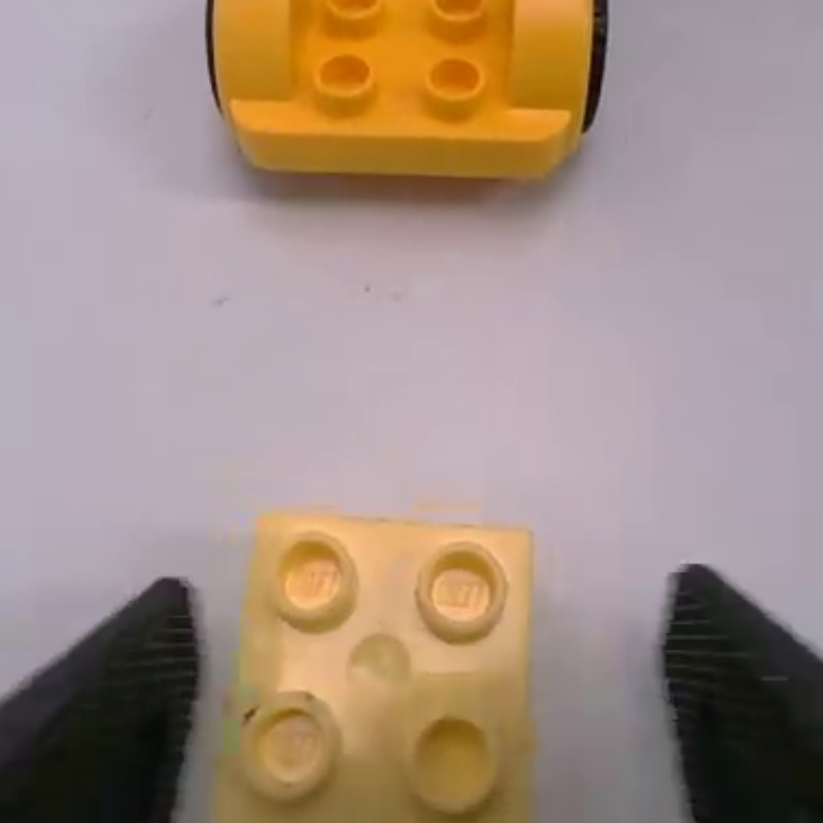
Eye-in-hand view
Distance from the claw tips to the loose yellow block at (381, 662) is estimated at 0.9cm.
